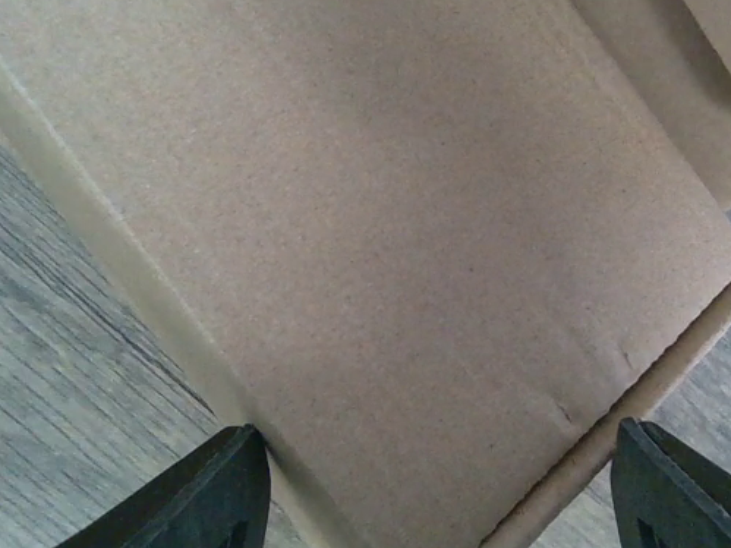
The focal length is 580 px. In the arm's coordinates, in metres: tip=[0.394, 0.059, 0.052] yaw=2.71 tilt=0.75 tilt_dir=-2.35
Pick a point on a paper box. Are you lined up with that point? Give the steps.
Paper box: pixel (331, 126)
Spot straight below the gripper: (440, 458)
Offset right in the image ≈ -0.022 m
Offset up in the image ≈ 0.047 m
Image right, in the arm's axes = (cos(yaw), sin(yaw)) = (cos(2.71), sin(2.71)) = (-0.908, 0.418)
Image up, in the arm's axes = (-sin(yaw), cos(yaw)) = (-0.418, -0.908)
Move = offset right × image right + offset up × image up = -0.022 × (-0.908, 0.418) + 0.047 × (-0.418, -0.908) = (0.000, -0.052) m
New position = tip + move = (0.394, 0.059) + (0.000, -0.052) = (0.394, 0.007) m
Length of the move = √(0.000² + (-0.052)²) = 0.052 m
Lined up (within 0.02 m)? 0.052 ≥ 0.02, so no
